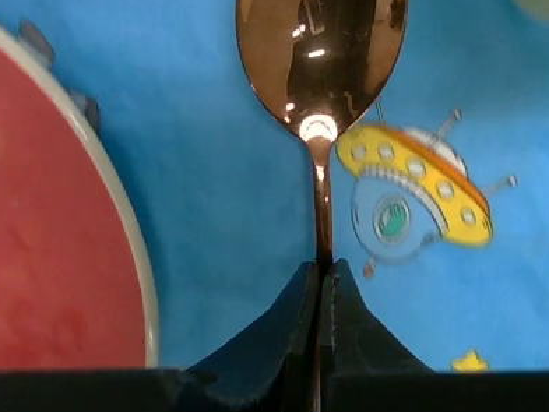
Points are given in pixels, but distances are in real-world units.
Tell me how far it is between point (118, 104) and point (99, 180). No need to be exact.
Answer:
Close to 3 cm.
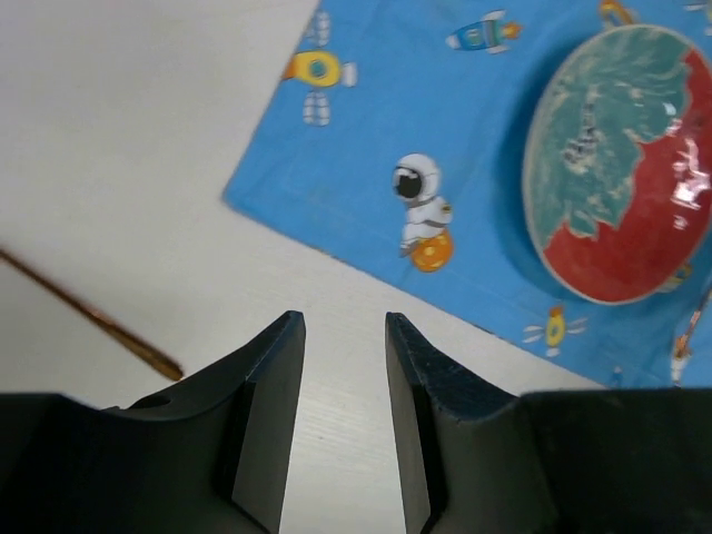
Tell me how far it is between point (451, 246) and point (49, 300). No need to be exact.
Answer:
Close to 26 cm.
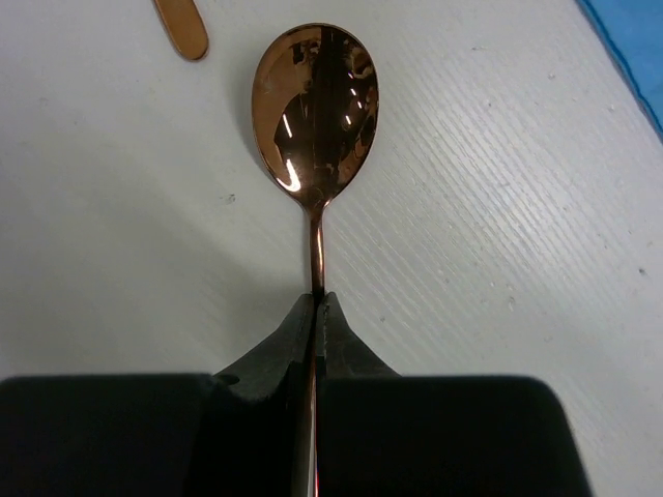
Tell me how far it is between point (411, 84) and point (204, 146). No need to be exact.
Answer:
Close to 7 cm.
